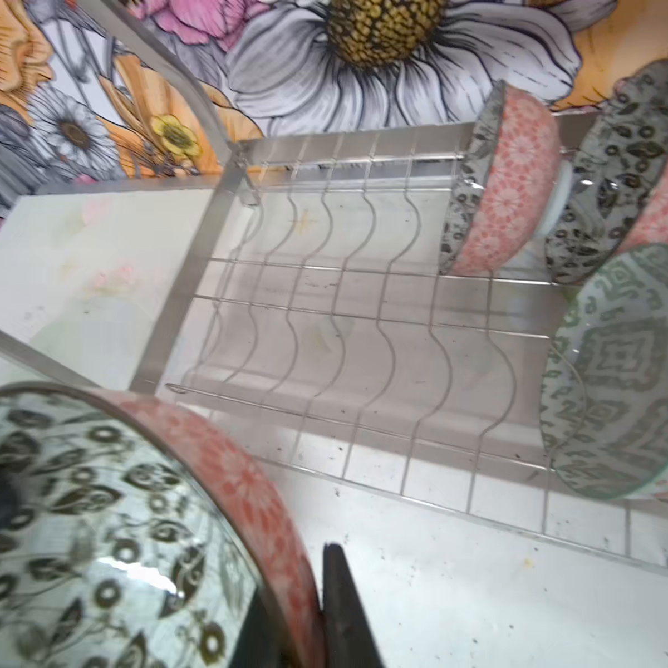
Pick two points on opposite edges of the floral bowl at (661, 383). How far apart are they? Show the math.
True size: about 10.6 cm
Edges: (657, 244), (661, 497)
Size in the image = sqrt((661 - 657)^2 + (497 - 244)^2) = 253 px
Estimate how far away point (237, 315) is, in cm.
38.3
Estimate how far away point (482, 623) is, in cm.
22.9
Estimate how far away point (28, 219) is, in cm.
58.3
